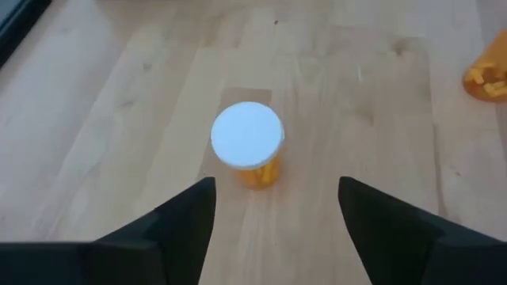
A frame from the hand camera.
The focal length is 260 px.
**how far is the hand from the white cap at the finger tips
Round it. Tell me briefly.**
Estimated at 6 cm.

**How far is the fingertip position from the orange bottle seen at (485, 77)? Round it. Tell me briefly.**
About 21 cm.

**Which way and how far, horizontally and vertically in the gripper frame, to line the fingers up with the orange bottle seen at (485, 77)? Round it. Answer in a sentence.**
The gripper should go 17 cm to the right and 4 cm up.

